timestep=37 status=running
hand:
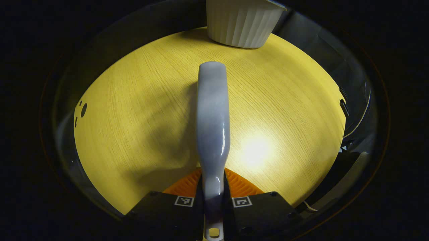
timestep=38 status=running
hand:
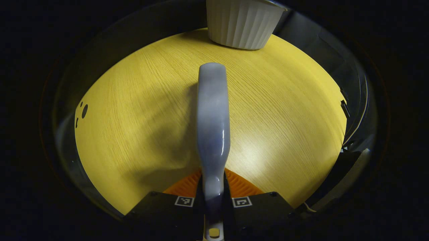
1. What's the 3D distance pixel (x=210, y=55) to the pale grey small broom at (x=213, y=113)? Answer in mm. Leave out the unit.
172
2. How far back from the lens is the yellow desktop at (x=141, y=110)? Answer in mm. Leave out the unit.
137
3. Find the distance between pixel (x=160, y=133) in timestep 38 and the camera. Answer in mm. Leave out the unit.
131
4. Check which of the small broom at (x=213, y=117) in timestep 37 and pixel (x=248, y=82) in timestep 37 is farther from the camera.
pixel (x=248, y=82) in timestep 37
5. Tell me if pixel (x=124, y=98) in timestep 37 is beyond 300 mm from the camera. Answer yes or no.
no
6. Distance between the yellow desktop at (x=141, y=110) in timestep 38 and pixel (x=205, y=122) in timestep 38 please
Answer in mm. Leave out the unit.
116
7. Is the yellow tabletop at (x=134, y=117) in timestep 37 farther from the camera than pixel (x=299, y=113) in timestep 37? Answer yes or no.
no
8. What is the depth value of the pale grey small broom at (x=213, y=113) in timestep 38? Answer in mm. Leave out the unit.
94
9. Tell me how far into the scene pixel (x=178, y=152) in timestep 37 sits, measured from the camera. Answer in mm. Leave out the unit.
126
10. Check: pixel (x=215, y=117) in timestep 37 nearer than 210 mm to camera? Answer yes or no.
yes
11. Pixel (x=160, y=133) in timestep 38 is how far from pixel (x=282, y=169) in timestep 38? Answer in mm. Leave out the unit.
190
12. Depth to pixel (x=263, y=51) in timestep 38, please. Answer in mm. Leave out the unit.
209
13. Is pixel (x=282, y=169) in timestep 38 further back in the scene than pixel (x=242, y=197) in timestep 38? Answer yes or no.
yes
